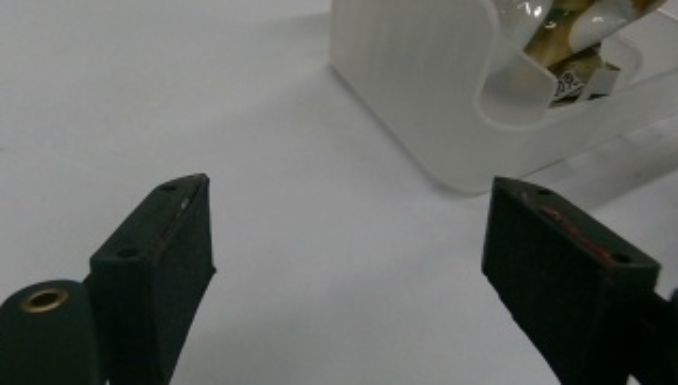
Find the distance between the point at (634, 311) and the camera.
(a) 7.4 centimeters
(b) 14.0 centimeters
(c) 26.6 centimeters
(a)
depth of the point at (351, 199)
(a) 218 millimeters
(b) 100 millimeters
(a)
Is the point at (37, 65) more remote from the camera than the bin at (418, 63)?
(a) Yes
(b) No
(a)
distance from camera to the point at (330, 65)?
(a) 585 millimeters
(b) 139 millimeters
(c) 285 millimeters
(c)
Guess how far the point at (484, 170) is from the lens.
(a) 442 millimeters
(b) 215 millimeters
(b)
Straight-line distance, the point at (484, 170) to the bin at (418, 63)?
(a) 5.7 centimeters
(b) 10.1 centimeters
(a)
